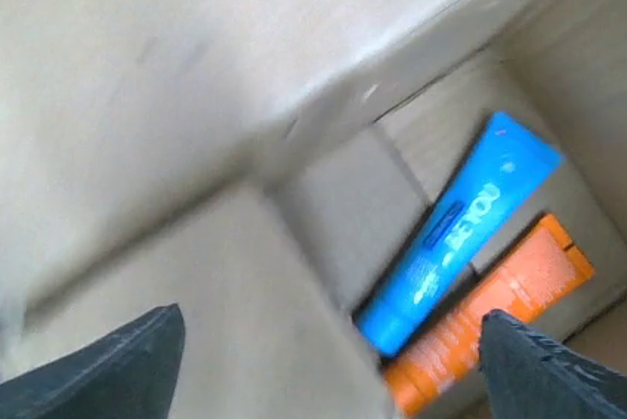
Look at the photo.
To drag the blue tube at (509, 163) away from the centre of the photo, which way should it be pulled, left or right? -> right
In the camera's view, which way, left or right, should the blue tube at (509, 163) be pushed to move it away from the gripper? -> right
